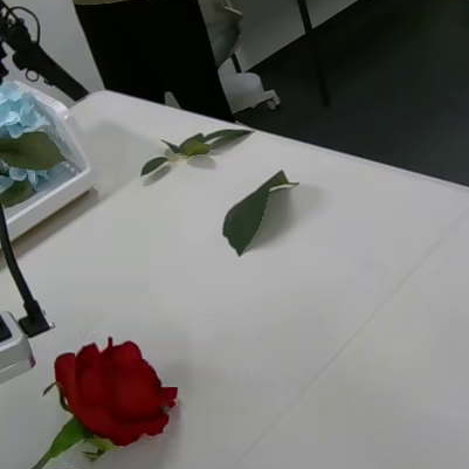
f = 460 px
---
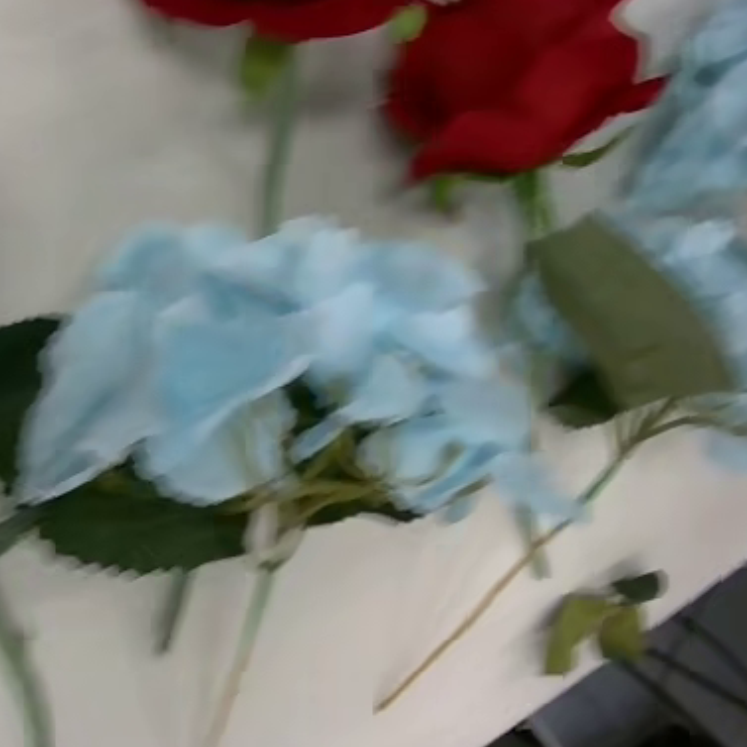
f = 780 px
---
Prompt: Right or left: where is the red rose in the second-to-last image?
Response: left

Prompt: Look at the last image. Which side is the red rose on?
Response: right

